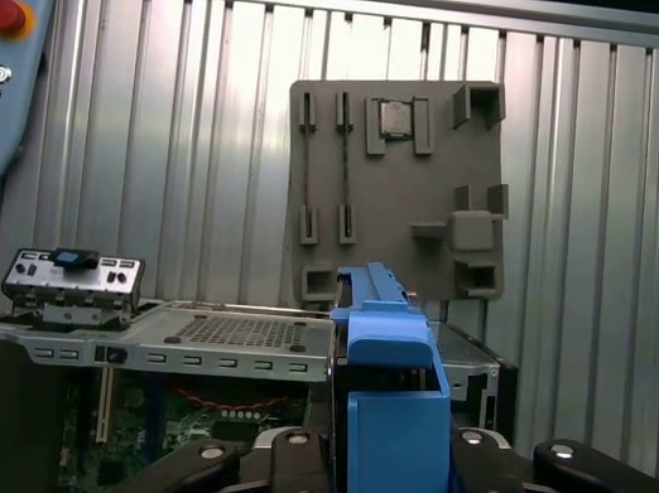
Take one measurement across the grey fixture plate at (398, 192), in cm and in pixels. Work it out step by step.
Physical size ≈ 20.6 cm
Edge pixels: (288, 194), (507, 189)
Apparent size = √((507 − 288)² + (194 − 189)²) = 219 px
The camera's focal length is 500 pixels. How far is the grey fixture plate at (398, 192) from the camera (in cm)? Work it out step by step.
Distance = focal length × physical size / apparent size = 500 × 20.6 / 219 = 47.0 cm
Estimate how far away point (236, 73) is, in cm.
49.2
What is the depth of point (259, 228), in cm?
48.8
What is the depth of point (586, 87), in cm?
51.7
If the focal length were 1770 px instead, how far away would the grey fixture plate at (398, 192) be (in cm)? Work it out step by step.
Distance = focal length × physical size / apparent size = 1770 × 20.6 / 219 = 166.5 cm
